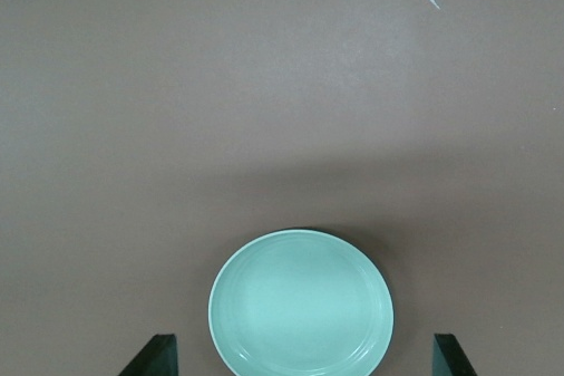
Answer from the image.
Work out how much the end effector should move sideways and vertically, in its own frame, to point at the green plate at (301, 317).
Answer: left 1.0 in / down 4.6 in
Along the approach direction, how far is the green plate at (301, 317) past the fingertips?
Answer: roughly 11.9 in
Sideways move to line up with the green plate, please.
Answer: left 1.0 in
